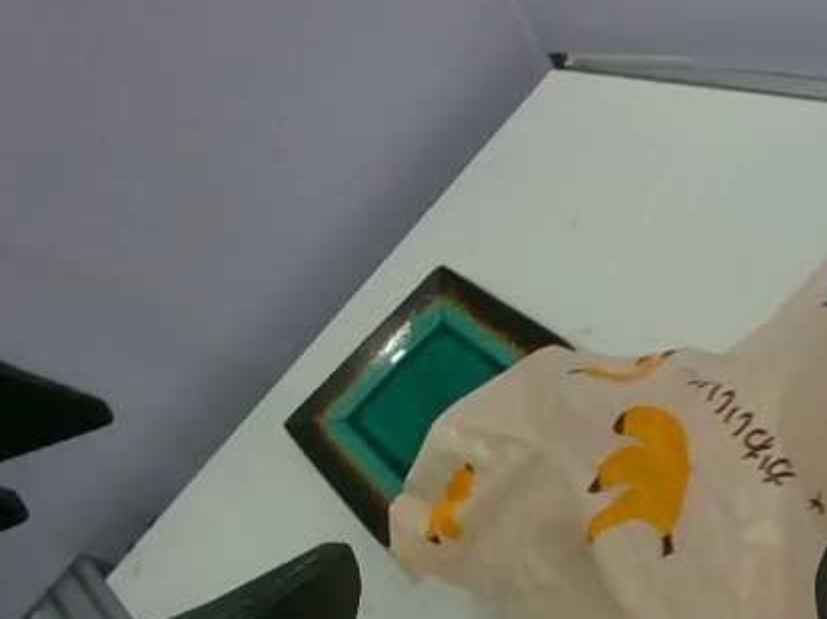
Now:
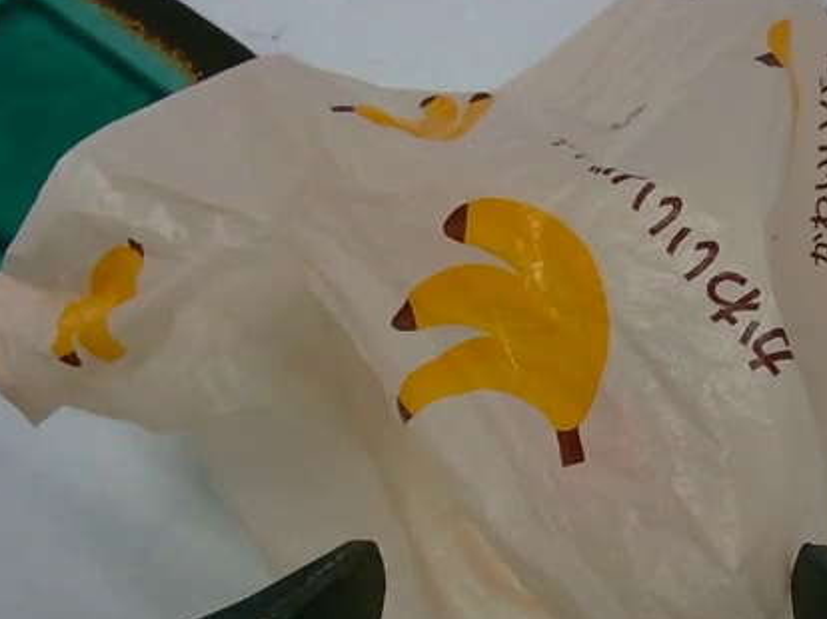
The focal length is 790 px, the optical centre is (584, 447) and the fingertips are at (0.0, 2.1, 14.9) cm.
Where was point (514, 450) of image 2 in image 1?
[640, 553]
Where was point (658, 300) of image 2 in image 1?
[715, 451]
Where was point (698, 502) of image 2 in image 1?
[727, 565]
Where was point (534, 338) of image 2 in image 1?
[655, 484]
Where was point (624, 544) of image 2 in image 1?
[687, 599]
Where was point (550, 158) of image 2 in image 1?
[675, 380]
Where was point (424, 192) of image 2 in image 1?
[606, 410]
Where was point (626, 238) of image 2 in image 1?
[702, 418]
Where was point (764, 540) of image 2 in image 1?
[764, 585]
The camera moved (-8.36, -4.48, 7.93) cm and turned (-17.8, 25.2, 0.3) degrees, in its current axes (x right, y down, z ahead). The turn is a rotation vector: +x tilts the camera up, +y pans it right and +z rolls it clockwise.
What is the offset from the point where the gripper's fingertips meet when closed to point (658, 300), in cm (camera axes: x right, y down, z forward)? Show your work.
Same point in image 1: (715, 451)
Lens distortion: small
With the camera's turn undone = (715, 451) rotated by (17.8, -25.2, -0.3) degrees = (355, 190)
Shift in x = 355 − 658 = -303 px
Pixels from centre = 355 − 584 = -229 px
Depth = (focal length × move right − pixels from centre × move ahead) ÷ shift = (790 × (-8.36) − (-229) × 7.93) ÷ (-303) = (-6604.4 − (-1815.97)) ÷ (-303) = -4788.43 ÷ (-303) = 15.8 cm
Right of the camera = (x − centre x) × depth ÷ focal length = (658 − 584) × 15.8 ÷ 790 = 1.5 cm
Down from the camera = (y − centre y) × depth ÷ focal length = (300 − 447) × 15.8 ÷ 790 = -2.9 cm
Offset = (right, down, depth) − fingertips = (1.5, -2.9, 15.8) − (0.0, 2.1, 14.9) = (1.5, -5.0, 0.9) cm
Between the fingers? no
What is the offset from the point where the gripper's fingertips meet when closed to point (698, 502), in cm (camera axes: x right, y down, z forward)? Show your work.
Same point in image 1: (727, 565)
Lens distortion: small
With the camera's turn undone = (727, 565) rotated by (17.8, -25.2, -0.3) degrees = (370, 313)
Shift in x = 370 − 698 = -328 px
Pixels from centre = 370 − 584 = -214 px
Depth = (focal length × move right − pixels from centre × move ahead) ÷ shift = (790 × (-8.36) − (-214) × 7.93) ÷ (-328) = (-6604.4 − (-1697.02)) ÷ (-328) = -4907.38 ÷ (-328) = 15.0 cm
Right of the camera = (x − centre x) × depth ÷ focal length = (698 − 584) × 15.0 ÷ 790 = 2.2 cm
Down from the camera = (y − centre y) × depth ÷ focal length = (502 − 447) × 15.0 ÷ 790 = 1.0 cm
Offset = (right, down, depth) − fingertips = (2.2, 1.0, 15.0) − (0.0, 2.1, 14.9) = (2.2, -1.1, 0.1) cm
Between the fingers? maybe
